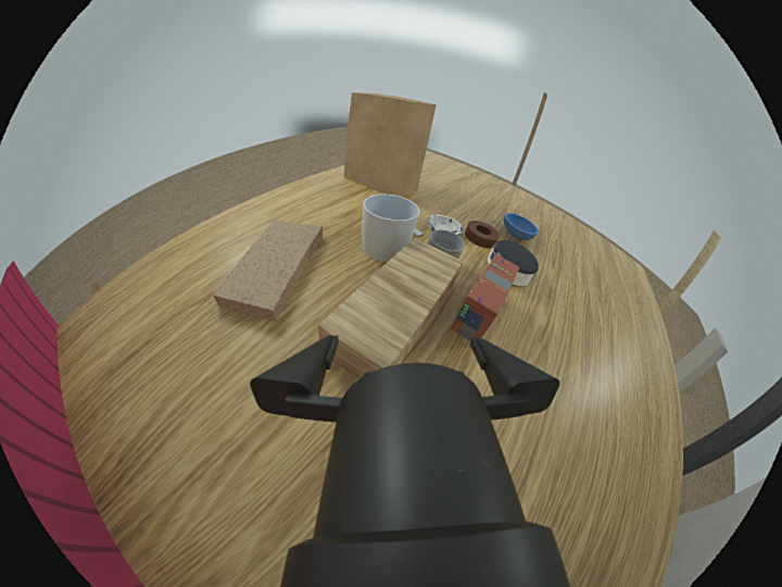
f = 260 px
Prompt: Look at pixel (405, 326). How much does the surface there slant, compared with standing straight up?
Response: 90 degrees

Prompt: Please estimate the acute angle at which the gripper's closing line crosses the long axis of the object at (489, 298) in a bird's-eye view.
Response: 55 degrees

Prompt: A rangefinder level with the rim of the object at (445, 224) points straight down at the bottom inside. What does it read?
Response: 1 cm

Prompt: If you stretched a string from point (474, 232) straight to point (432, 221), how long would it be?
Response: 8 cm

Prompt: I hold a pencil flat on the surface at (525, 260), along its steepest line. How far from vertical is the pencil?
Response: 90 degrees

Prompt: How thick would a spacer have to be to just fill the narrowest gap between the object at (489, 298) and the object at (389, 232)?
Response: 11 cm

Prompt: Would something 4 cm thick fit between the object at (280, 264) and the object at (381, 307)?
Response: yep

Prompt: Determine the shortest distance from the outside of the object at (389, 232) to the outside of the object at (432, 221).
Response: 6 cm

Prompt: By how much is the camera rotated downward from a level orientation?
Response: 45 degrees

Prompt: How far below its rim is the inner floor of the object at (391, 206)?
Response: 6 cm

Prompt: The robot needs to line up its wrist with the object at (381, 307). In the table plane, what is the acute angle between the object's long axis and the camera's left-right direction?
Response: 58 degrees

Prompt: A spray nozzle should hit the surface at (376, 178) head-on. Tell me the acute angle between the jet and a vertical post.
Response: 90 degrees

